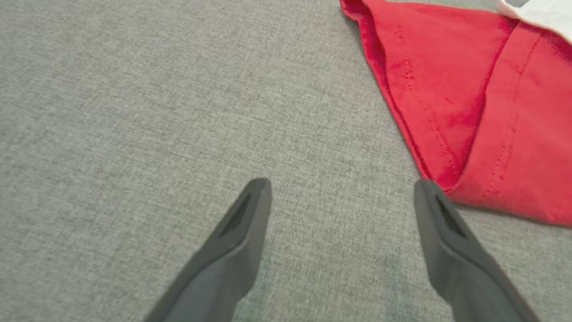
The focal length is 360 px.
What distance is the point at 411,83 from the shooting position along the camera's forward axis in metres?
0.174

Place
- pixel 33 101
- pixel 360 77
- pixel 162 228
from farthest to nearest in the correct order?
pixel 360 77, pixel 33 101, pixel 162 228

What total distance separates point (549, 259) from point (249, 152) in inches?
4.98

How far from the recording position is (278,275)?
4.65 inches

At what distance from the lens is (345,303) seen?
0.373 feet

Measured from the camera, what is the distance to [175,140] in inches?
5.77

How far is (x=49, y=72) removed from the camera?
0.164 m

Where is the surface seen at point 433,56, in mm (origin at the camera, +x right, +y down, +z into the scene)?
(80, -57, 182)

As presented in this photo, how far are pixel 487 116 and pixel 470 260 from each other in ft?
0.344

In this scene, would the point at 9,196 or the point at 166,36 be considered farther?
the point at 166,36

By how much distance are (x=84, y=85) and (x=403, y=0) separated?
200 mm

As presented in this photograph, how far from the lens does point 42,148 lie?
0.462 ft

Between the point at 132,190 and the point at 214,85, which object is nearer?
the point at 132,190

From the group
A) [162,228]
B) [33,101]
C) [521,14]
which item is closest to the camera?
[162,228]

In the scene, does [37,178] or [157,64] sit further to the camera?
[157,64]

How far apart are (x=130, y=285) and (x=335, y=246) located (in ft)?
0.220

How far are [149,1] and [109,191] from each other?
0.123m

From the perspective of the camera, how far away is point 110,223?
0.411ft

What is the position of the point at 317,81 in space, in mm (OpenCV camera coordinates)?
(16, -39, 175)

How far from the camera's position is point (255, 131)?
0.152m

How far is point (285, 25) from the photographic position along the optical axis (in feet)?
0.661

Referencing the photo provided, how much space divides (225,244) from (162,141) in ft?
0.259

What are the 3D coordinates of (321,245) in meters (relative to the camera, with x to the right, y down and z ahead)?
(0.013, 0.030, 0.125)
